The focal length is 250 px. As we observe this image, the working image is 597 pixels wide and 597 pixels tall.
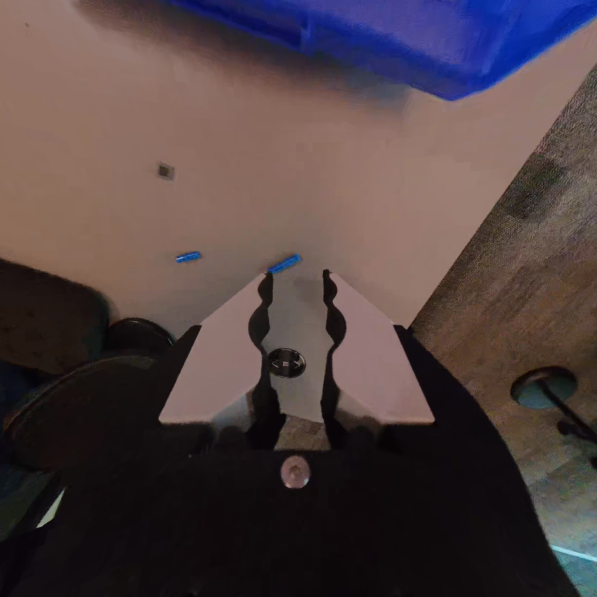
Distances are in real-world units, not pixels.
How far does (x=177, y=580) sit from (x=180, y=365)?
0.048 meters

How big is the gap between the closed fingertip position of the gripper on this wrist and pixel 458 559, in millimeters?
129

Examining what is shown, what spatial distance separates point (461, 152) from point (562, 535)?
3188mm

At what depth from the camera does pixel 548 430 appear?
1.328 metres

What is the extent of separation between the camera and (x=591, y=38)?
0.365ft

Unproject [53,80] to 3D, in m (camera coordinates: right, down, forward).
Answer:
(-0.131, -0.117, 0.134)

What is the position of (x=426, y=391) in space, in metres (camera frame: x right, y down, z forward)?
(0.036, 0.026, 0.070)

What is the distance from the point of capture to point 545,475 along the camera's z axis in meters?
1.535

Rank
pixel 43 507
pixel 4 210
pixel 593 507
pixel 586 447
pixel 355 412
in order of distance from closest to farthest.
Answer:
pixel 355 412 → pixel 4 210 → pixel 43 507 → pixel 586 447 → pixel 593 507

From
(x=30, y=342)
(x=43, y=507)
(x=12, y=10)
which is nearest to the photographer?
(x=12, y=10)

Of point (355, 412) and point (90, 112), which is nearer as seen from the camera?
point (355, 412)

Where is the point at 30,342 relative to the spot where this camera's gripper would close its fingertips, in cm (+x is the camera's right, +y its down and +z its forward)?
(-21.6, 5.0, 4.9)

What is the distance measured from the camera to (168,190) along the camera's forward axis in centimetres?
15.7

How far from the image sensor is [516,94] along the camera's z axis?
0.403 ft

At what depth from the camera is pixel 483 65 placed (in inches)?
3.18

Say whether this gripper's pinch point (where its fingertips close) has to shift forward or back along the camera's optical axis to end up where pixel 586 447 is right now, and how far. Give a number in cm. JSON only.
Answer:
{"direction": "forward", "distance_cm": 122.6}

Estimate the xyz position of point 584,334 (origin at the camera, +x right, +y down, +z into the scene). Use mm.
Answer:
(1170, 147, 1024)

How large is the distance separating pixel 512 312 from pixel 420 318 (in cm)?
35.2

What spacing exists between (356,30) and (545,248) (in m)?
1.165

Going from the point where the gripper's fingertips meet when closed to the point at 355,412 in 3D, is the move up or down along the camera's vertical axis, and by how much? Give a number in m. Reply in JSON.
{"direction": "down", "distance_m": 0.046}

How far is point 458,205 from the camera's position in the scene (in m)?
0.149

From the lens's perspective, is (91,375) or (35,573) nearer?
(35,573)

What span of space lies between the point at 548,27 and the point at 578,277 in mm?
1283

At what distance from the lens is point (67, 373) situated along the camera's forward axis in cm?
12.2

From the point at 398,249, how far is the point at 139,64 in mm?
175

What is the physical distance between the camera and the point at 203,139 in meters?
0.142

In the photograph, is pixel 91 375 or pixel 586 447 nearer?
pixel 91 375
